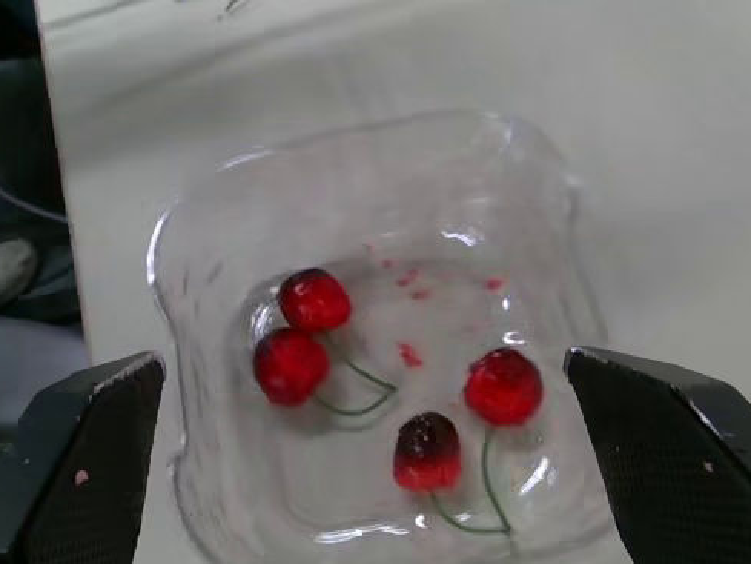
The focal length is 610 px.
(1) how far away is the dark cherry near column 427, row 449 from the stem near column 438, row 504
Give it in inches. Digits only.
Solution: 1.1
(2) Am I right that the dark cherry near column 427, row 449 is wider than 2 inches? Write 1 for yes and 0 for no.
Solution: 0
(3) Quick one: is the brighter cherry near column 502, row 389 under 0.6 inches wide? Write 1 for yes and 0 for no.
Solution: 0
